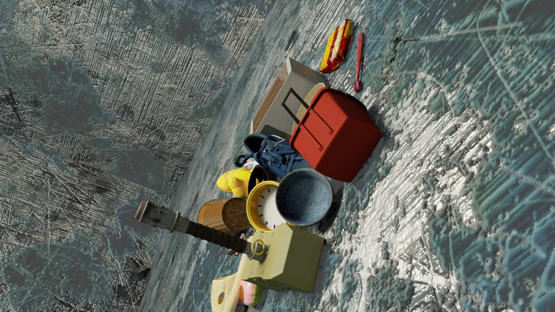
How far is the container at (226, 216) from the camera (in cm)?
123.0
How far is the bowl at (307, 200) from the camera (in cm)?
77.8
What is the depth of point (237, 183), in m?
1.244
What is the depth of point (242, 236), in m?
1.062
